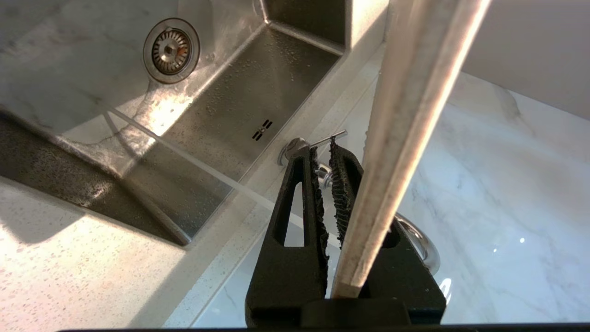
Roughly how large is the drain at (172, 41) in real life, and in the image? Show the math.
True size ≈ 11.5 cm
Opposite edges: (166, 83), (176, 18)
Size in the image = sqrt((176 - 166)^2 + (83 - 18)^2) = 66 px
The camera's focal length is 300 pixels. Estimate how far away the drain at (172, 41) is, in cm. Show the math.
Distance from the camera = focal length * true size / size in the image = 300 * 11.5 / 66 = 52.3 cm
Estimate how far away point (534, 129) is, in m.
0.613
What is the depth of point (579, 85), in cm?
56.4
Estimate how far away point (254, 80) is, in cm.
62.9
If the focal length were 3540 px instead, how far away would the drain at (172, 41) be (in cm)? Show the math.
Distance from the camera = focal length * true size / size in the image = 3540 * 11.5 / 66 = 616.8 cm
